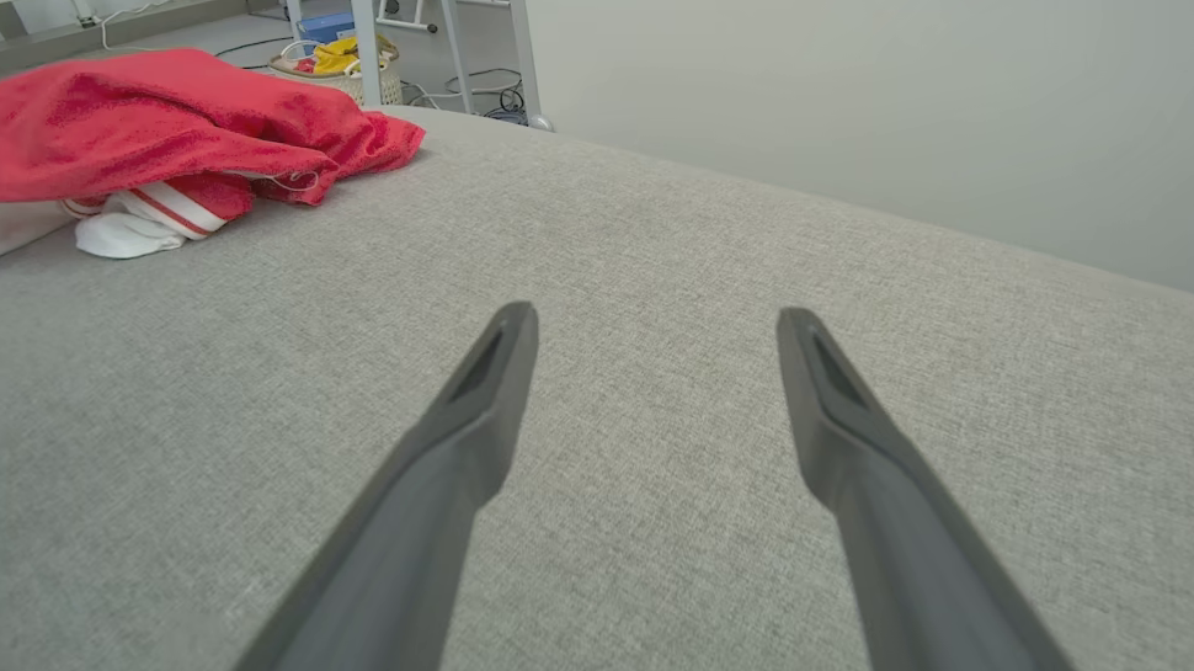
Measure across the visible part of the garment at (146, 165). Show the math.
Actual size ~ 10.8 cm
Edge pixels: (129, 56), (160, 249)
Size in pixels = sqrt((160 - 129)**2 + (249 - 56)**2) = 195 px
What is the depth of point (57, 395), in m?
0.24
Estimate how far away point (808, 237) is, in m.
0.31
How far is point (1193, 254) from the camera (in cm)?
43.1
